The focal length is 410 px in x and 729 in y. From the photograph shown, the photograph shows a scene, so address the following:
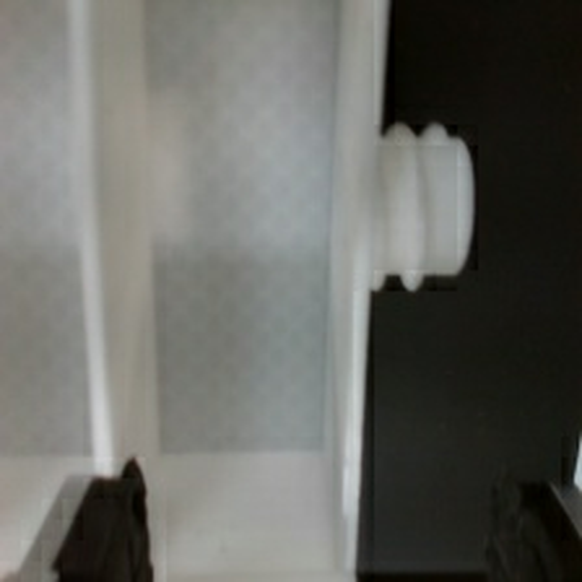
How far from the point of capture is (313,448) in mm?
150

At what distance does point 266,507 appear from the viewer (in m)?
0.134

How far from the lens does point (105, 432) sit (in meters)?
0.102

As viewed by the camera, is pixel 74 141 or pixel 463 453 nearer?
pixel 74 141

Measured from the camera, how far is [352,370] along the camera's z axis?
0.100 m

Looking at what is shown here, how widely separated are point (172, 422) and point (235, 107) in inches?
2.58

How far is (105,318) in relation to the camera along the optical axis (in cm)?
9.9

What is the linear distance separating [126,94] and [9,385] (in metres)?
0.074

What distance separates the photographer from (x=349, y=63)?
113 mm

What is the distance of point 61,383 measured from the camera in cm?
14.1

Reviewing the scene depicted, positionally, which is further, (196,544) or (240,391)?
(240,391)

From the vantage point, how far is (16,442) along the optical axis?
14.3 centimetres

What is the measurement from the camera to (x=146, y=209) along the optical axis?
132 mm

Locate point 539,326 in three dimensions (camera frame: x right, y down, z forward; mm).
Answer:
(87, 8, 148)

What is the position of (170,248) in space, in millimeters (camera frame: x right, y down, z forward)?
(-41, -7, 135)

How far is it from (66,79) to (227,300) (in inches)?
2.42

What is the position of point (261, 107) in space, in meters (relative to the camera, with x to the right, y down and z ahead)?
(-0.011, -0.032, 0.129)

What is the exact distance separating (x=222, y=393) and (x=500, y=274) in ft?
0.328

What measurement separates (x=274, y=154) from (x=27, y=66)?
0.247 ft

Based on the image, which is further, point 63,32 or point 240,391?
point 240,391
